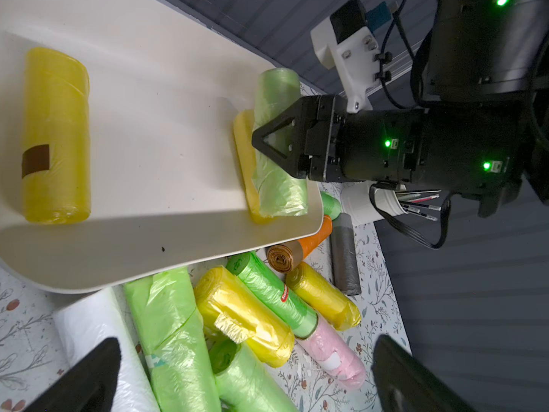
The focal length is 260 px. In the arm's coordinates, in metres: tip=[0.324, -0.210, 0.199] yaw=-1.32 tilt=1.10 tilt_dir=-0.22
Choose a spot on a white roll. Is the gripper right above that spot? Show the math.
White roll: at (91, 321)
Where the gripper would land: (102, 343)
Error right in the image ≈ -0.021 m
Error up in the image ≈ 0.014 m
Image right, in the arm's axes = (cos(yaw), sin(yaw)) = (cos(-1.32), sin(-1.32)) = (0.248, -0.969)
Image up, in the arm's axes = (-sin(yaw), cos(yaw)) = (0.969, 0.248)
Move = error right * image right + error up * image up = -0.021 * (0.248, -0.969) + 0.014 * (0.969, 0.248) = (0.008, 0.024) m
Goal = tip + move = (0.324, -0.210) + (0.008, 0.024) = (0.332, -0.186) m
Length of the move = sqrt(0.008^2 + 0.024^2) = 0.025 m
Lined up (within 0.02 m)? 0.025 >= 0.02, so no
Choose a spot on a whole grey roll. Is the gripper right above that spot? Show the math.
Whole grey roll: at (344, 267)
Where the gripper would land: (102, 343)
Error right in the image ≈ 0.379 m
Error up in the image ≈ 0.113 m
Image right, in the arm's axes = (cos(yaw), sin(yaw)) = (cos(-1.32), sin(-1.32)) = (0.248, -0.969)
Image up, in the arm's axes = (-sin(yaw), cos(yaw)) = (0.969, 0.248)
Move = error right * image right + error up * image up = 0.379 * (0.248, -0.969) + 0.113 * (0.969, 0.248) = (0.203, -0.339) m
Goal = tip + move = (0.324, -0.210) + (0.203, -0.339) = (0.527, -0.549) m
Length of the move = sqrt(0.203^2 + (-0.339)^2) = 0.395 m
Lined up (within 0.02 m)? 0.395 >= 0.02, so no
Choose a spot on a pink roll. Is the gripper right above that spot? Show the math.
Pink roll: at (324, 344)
Where the gripper would land: (102, 343)
Error right in the image ≈ 0.269 m
Error up in the image ≈ -0.004 m
Image right, in the arm's axes = (cos(yaw), sin(yaw)) = (cos(-1.32), sin(-1.32)) = (0.248, -0.969)
Image up, in the arm's axes = (-sin(yaw), cos(yaw)) = (0.969, 0.248)
Move = error right * image right + error up * image up = 0.269 * (0.248, -0.969) + (-0.004) * (0.969, 0.248) = (0.063, -0.262) m
Goal = tip + move = (0.324, -0.210) + (0.063, -0.262) = (0.387, -0.472) m
Length of the move = sqrt(0.063^2 + (-0.262)^2) = 0.269 m
Lined up (within 0.02 m)? 0.269 >= 0.02, so no
